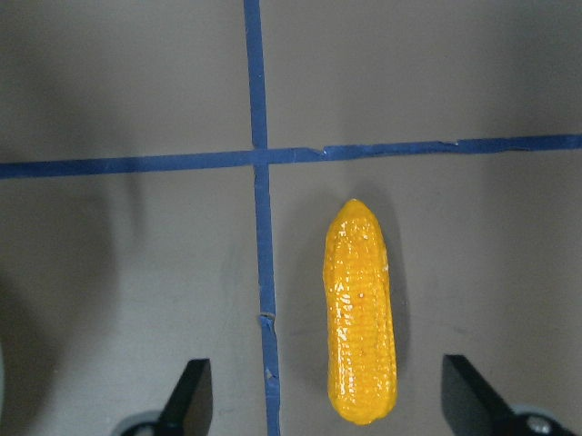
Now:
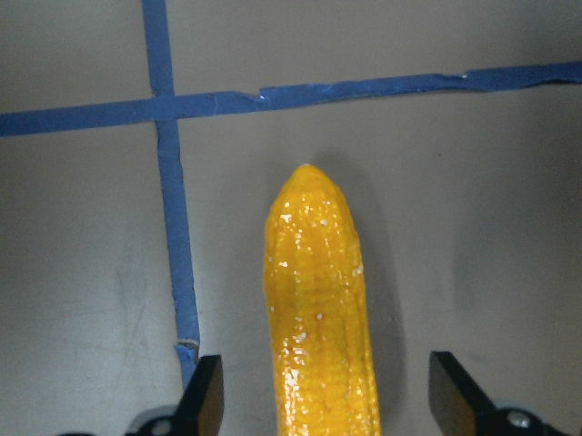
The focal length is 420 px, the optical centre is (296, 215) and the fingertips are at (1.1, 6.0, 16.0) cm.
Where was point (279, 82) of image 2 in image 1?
[337, 142]
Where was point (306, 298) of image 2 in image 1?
[353, 283]
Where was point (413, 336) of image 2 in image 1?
[418, 314]
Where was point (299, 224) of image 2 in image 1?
[350, 238]
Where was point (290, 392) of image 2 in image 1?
[341, 342]
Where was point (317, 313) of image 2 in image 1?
[360, 293]
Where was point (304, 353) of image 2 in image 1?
[350, 318]
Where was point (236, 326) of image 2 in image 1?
[300, 304]
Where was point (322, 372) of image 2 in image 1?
[361, 330]
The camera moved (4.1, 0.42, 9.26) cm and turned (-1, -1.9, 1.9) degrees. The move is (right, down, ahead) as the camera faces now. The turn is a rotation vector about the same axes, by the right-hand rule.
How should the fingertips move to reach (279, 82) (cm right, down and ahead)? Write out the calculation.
Match in image 1: (337, 142)
Lens distortion: small
Corrected for the turn = (337, 142) rotated by (1, 1.9, -1.9) degrees = (349, 133)
Parallax in x = 349 - 279 = 70 px
Pixels from centre = 349 - 296 = 53 px
Depth = (focal length * move right - pixels from centre * move ahead) / parallax = (420 * 4.1 - 53 * 9.26) / 70 = (1722 - 490.78) / 70 = 1231.22 / 70 = 17.6 cm
Right of the camera = (x - centre x) * depth / focal length = (279 - 296) * 17.6 / 420 = -0.7 cm
Down from the camera = (y - centre y) * depth / focal length = (82 - 215) * 17.6 / 420 = -5.6 cm
From the fingertips = (right, down, depth) - fingertips = (-0.7, -5.6, 17.6) - (1.1, 6.0, 16.0) = (-1.8, -11.6, 1.6) cm
If I closed now, would that point be between the fingertips? no
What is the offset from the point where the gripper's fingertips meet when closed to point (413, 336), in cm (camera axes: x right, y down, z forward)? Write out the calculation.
Match in image 1: (418, 314)
Lens distortion: small
Corrected for the turn = (418, 314) rotated by (1, 1.9, -1.9) degrees = (436, 303)
Parallax in y = 303 - 336 = -33 px
Pixels from centre = 303 - 215 = 88 px
Depth = (focal length * move down - pixels from centre * move ahead) / parallax = (420 * 0.42 - 88 * 9.26) / (-33) = (176.4 - 814.88) / (-33) = -638.48 / (-33) = 19.3 cm
Right of the camera = (x - centre x) * depth / focal length = (413 - 296) * 19.3 / 420 = 5.4 cm
Down from the camera = (y - centre y) * depth / focal length = (336 - 215) * 19.3 / 420 = 5.6 cm
From the fingertips = (right, down, depth) - fingertips = (5.4, 5.6, 19.3) - (1.1, 6.0, 16.0) = (4.3, -0.4, 3.3) cm
If I closed now, would that point be between the fingertips? no
